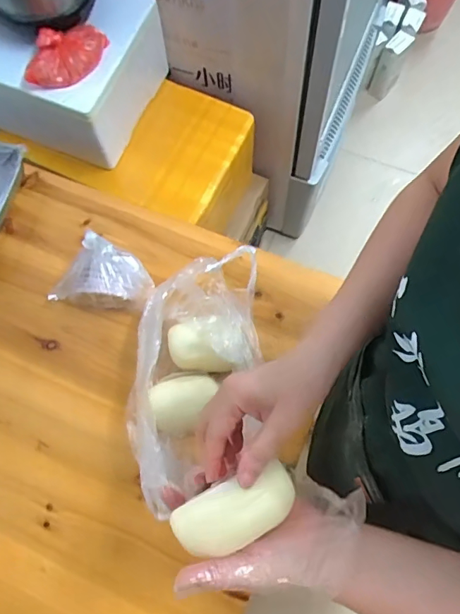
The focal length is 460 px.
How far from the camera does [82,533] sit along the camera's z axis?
0.564 m

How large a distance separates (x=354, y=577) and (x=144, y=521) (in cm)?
30.9

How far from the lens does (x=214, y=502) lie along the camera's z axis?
1.127 feet

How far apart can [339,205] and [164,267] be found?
100.8 centimetres

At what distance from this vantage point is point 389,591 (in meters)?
0.336

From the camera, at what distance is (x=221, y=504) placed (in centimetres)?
34.1

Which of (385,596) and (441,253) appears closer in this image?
(441,253)

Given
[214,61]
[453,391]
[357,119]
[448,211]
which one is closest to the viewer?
[453,391]

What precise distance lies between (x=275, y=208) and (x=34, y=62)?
82.4cm

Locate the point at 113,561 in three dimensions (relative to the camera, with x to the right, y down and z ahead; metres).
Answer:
(-0.142, 0.310, 0.556)

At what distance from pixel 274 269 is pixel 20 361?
0.378m

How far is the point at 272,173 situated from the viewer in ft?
4.222

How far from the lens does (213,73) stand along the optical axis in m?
0.925

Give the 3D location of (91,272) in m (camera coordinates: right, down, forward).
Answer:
(-0.187, -0.046, 0.615)

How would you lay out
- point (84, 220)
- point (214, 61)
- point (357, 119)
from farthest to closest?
point (357, 119) → point (214, 61) → point (84, 220)

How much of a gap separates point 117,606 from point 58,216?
54.0 centimetres

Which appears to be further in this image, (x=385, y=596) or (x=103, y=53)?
(x=103, y=53)

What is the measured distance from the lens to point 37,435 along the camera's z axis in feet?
1.966

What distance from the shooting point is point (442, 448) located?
0.335 meters

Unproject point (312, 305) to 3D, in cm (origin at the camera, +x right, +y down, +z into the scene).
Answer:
(11.9, -0.2, 65.4)

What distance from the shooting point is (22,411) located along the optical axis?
609 millimetres

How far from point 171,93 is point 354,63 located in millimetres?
553

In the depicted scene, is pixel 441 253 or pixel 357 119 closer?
pixel 441 253
